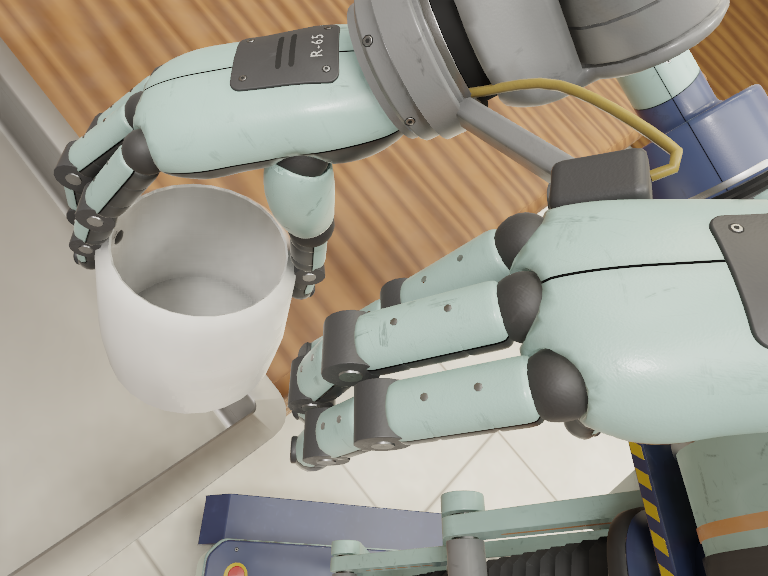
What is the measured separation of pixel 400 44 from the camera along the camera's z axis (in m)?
0.174

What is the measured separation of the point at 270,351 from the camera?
0.969 feet

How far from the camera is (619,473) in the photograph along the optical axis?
191.2 cm

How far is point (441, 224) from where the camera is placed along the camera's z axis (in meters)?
0.708

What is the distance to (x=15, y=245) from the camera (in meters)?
0.450

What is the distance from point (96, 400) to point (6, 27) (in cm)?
44.1

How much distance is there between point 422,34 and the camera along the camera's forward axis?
17.2cm

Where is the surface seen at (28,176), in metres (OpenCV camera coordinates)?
(-0.325, -0.102, 0.496)

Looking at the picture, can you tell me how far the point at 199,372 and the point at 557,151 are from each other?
194 mm

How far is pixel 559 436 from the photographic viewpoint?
74.17 inches

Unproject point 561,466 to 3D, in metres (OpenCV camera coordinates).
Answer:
(0.597, 0.600, 1.822)

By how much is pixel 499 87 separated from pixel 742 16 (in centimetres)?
319.6

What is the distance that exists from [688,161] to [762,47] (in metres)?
2.919

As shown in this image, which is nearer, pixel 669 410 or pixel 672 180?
pixel 669 410

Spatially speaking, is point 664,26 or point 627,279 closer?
point 627,279

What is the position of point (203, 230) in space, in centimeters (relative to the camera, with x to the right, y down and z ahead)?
(-10.7, -3.4, 32.1)

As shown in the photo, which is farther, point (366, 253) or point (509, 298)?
point (366, 253)

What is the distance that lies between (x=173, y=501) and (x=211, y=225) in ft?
0.607

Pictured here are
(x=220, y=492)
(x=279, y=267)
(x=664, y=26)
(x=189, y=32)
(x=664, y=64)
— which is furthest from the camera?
(x=220, y=492)

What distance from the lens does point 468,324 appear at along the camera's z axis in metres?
0.130

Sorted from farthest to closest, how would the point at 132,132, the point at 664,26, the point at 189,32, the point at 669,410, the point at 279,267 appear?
the point at 189,32, the point at 279,267, the point at 132,132, the point at 664,26, the point at 669,410

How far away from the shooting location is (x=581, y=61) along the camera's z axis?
190 mm
